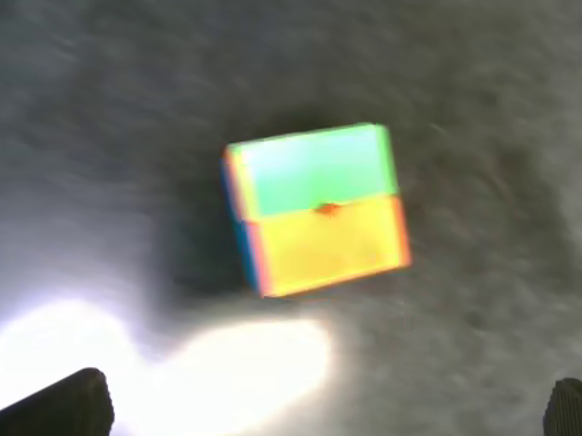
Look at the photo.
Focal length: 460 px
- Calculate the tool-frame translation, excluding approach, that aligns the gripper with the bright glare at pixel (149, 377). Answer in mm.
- Move the gripper 76 mm to the left and 66 mm down.
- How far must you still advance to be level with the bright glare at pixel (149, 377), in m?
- 0.065 m along the approach axis.
